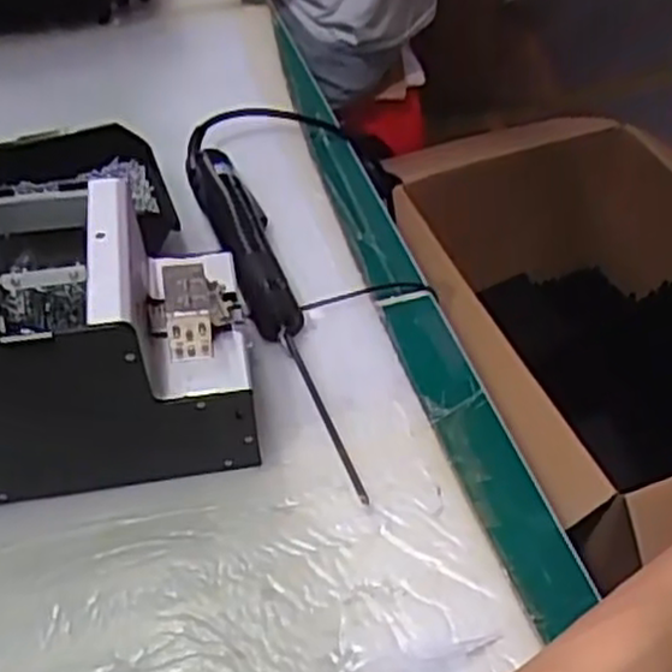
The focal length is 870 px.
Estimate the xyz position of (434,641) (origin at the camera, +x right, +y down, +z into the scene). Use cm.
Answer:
(5.4, 16.9, 47.0)

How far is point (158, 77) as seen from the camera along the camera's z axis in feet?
3.118

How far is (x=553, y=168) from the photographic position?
4.470 feet

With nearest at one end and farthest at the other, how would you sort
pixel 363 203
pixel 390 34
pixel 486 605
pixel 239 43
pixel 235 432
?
pixel 486 605 → pixel 235 432 → pixel 363 203 → pixel 239 43 → pixel 390 34

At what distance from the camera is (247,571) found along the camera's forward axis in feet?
1.645

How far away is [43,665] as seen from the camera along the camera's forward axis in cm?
46.9

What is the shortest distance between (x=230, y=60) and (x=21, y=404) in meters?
0.579

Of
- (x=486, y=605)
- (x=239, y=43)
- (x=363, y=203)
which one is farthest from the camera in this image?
(x=239, y=43)

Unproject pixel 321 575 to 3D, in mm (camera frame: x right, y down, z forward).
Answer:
(-8, 139, 499)

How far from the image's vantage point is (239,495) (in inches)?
21.21

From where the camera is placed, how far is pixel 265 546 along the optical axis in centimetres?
51.3

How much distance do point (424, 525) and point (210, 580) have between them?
130 mm

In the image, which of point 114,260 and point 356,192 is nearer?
point 114,260

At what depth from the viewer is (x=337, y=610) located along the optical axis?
0.484 meters

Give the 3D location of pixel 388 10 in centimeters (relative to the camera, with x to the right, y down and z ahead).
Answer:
(7.8, -46.9, 128.9)

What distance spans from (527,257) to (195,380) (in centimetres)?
108.5

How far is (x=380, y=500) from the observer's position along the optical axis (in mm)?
534

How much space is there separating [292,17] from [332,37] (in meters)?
0.063

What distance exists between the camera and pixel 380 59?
1358 mm

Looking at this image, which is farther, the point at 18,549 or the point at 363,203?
the point at 363,203

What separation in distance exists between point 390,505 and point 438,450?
52 mm

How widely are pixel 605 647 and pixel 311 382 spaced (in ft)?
0.882

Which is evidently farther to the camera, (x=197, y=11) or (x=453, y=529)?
(x=197, y=11)
